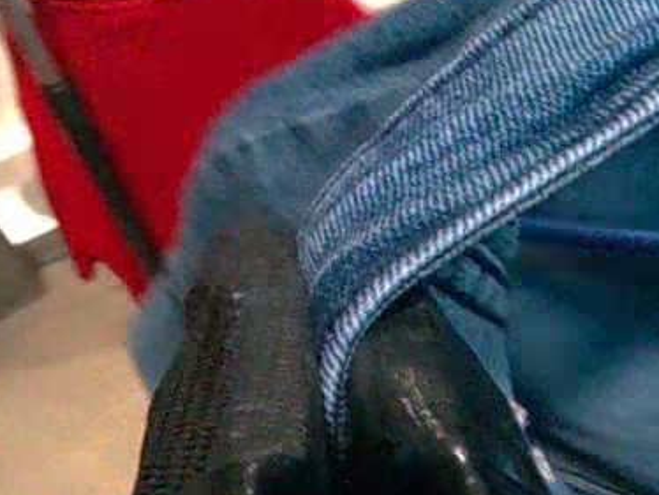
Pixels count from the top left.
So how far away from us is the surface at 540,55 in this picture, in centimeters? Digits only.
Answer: 7.5
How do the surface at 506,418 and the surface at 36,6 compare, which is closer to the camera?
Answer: surface at 506,418
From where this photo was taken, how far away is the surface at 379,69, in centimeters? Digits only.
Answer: 12.0
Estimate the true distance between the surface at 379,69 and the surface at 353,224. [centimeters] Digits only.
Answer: 5.3
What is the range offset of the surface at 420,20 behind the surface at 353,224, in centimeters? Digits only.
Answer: 4.1
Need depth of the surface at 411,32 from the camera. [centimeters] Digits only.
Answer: 11.7
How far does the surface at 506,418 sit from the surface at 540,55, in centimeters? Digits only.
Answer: 3.6
